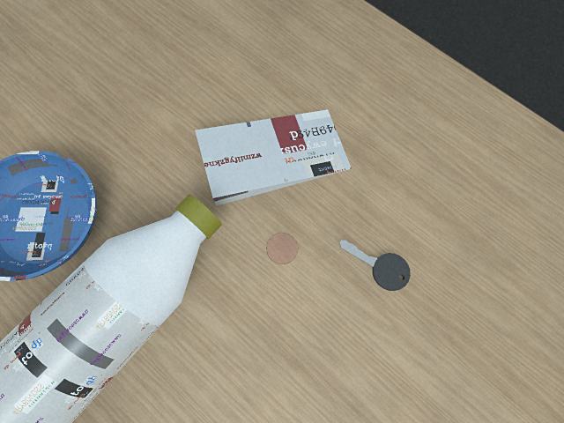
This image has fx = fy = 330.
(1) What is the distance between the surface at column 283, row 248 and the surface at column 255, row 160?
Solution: 7 centimetres.
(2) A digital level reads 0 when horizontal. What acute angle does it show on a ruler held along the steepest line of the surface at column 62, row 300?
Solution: 25 deg.
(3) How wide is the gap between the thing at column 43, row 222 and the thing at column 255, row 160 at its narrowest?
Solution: 8 centimetres.
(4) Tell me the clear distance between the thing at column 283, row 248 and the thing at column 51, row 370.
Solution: 4 centimetres.
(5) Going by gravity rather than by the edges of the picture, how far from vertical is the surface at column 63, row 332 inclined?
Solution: 86 deg.
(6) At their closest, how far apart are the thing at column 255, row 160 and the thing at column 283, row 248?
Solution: 3 centimetres.
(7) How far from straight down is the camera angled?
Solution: 18 deg.
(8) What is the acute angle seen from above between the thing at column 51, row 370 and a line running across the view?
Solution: 50 deg.
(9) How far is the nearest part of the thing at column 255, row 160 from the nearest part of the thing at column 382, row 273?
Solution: 5 centimetres.
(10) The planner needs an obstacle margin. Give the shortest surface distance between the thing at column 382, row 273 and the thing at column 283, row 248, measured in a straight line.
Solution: 3 centimetres.
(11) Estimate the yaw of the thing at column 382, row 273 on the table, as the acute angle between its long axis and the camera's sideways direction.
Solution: 16 deg.
